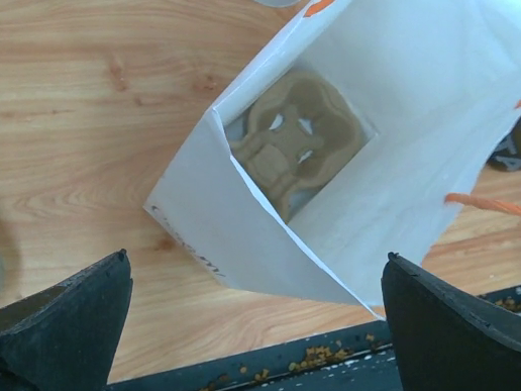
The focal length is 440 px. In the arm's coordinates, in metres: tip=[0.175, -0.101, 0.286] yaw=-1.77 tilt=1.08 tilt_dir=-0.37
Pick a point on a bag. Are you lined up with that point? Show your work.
Bag: pixel (435, 45)
Spot straight below the gripper: (165, 274)
Error right in the image ≈ 0.164 m
Error up in the image ≈ 0.165 m
Image right, in the arm's axes = (cos(yaw), sin(yaw)) = (cos(-1.77), sin(-1.77)) = (-0.198, -0.980)
Image up, in the arm's axes = (-sin(yaw), cos(yaw)) = (0.980, -0.198)
Move = error right × image right + error up × image up = 0.164 × (-0.198, -0.980) + 0.165 × (0.980, -0.198) = (0.129, -0.193) m
Target = tip + move = (0.175, -0.101) + (0.129, -0.193) = (0.304, -0.294) m
Length of the move = √(0.129² + (-0.193)²) = 0.232 m
Lined up (within 0.02 m)? 0.232 ≥ 0.02, so no
